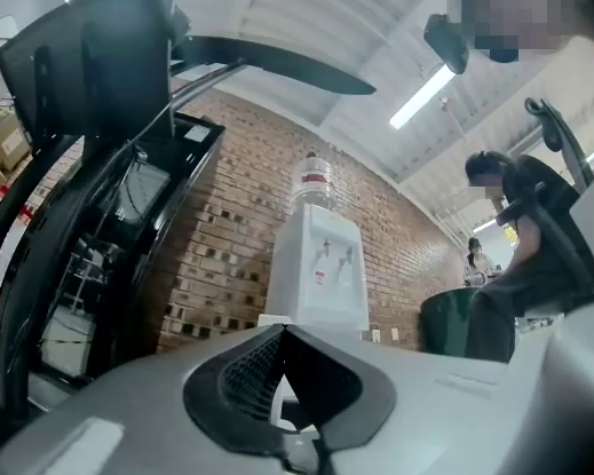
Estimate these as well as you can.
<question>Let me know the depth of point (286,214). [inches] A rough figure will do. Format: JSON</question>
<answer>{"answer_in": 43}</answer>
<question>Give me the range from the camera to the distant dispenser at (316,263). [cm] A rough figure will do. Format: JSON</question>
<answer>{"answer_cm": 58}</answer>
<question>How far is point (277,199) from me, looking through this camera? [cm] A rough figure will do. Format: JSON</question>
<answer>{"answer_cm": 111}</answer>
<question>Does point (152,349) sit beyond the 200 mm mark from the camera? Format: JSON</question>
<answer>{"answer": true}</answer>
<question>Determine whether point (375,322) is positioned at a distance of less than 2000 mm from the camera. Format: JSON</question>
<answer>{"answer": true}</answer>
